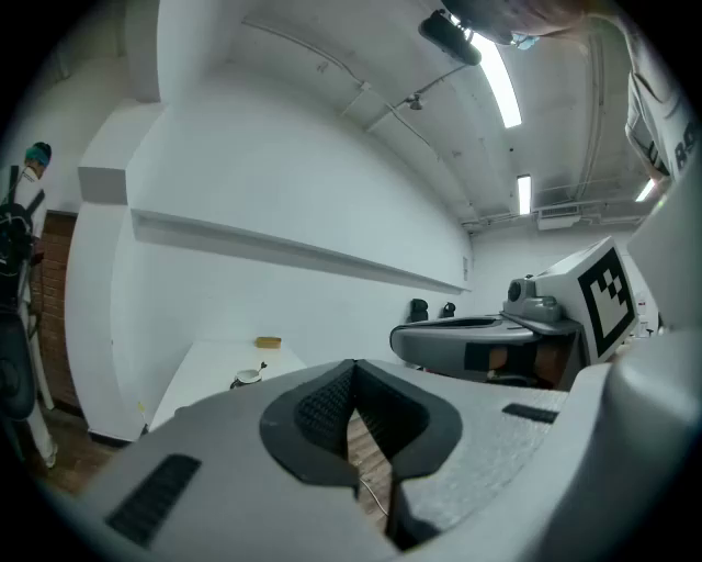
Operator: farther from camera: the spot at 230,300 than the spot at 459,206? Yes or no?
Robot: No.
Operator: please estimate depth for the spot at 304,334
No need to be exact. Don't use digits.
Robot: One hundred twenty-eight centimetres.
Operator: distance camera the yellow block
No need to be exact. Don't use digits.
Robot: One hundred one centimetres.
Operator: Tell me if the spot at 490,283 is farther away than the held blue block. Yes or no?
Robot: Not visible.
